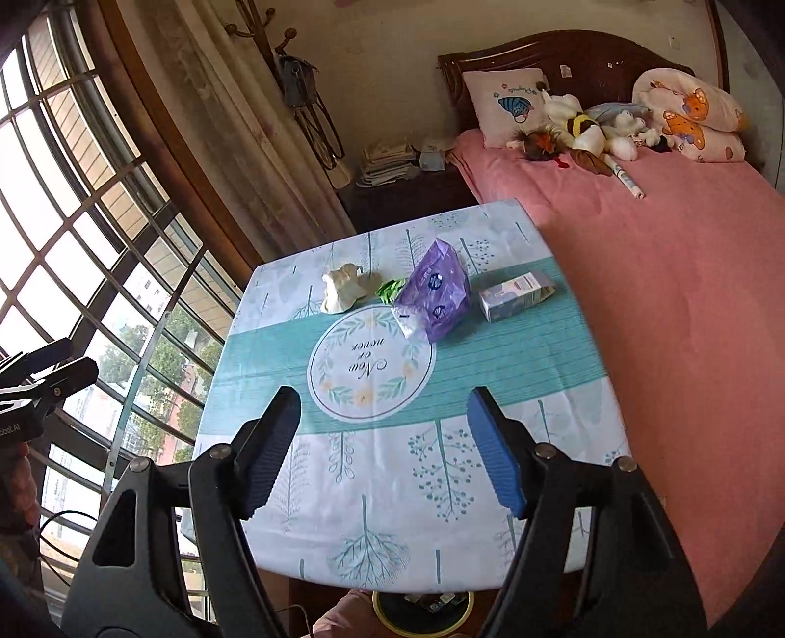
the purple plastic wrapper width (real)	3.8 inches
